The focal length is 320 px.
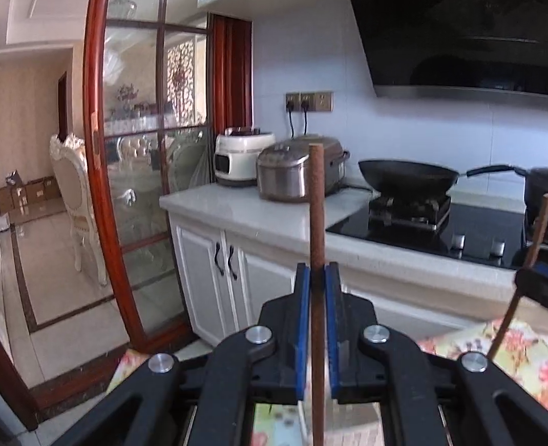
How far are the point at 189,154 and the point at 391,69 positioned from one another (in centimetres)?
106.6

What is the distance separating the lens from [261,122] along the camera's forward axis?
159.0cm

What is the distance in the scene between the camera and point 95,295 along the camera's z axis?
202.6cm

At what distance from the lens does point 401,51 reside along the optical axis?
2.828ft

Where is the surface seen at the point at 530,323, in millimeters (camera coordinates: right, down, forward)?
(530, 233, 484)

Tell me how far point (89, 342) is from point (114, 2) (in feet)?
5.778

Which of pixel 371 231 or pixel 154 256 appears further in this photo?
pixel 154 256

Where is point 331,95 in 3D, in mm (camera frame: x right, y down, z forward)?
(240, -556, 1283)

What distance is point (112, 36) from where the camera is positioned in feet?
3.495

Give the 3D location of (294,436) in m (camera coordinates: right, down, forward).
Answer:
(0.017, 0.303, 0.375)

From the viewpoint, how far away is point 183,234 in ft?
4.150

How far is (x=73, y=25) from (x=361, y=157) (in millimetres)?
4633

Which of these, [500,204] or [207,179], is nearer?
[500,204]

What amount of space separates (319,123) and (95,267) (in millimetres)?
2218

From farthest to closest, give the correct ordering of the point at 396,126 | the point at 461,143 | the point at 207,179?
the point at 207,179
the point at 396,126
the point at 461,143

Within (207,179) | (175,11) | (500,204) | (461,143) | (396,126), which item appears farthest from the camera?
(207,179)

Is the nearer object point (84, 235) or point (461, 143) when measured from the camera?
point (461, 143)

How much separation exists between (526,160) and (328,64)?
92.0 cm

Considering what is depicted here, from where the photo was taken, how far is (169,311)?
1.621 m

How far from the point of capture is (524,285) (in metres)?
0.134

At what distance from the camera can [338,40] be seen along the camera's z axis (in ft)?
3.876

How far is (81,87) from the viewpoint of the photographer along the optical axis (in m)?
3.887

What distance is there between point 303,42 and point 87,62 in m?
0.971
